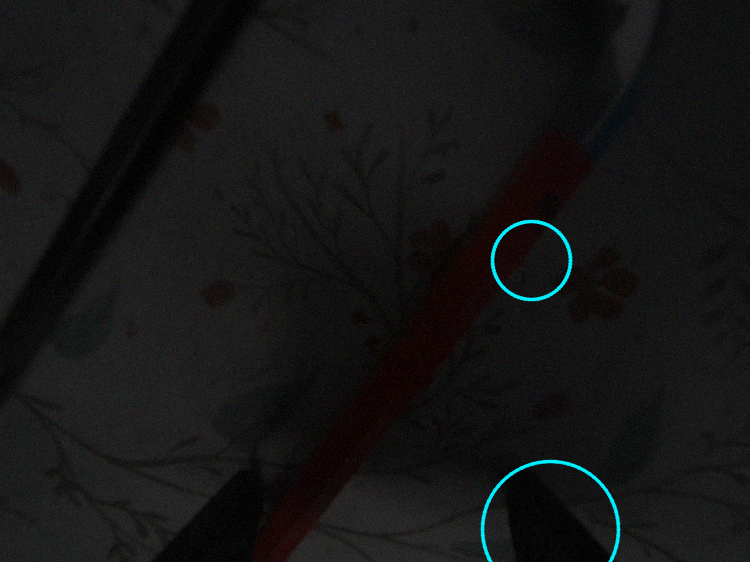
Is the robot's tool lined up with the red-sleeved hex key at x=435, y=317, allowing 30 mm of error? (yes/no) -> no
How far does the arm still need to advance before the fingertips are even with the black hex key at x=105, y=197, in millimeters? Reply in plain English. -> The forward offset of the black hex key at x=105, y=197 from the gripper's fingertips along the approach axis is 14 mm.
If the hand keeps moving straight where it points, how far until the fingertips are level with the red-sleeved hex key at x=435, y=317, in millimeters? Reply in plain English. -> The axial distance from the jaws to the red-sleeved hex key at x=435, y=317 is 5 mm.
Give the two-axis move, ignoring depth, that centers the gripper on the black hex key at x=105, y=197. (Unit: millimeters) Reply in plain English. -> Depth aside, aligning with the black hex key at x=105, y=197 needs a move of 57 mm left and 69 mm up.
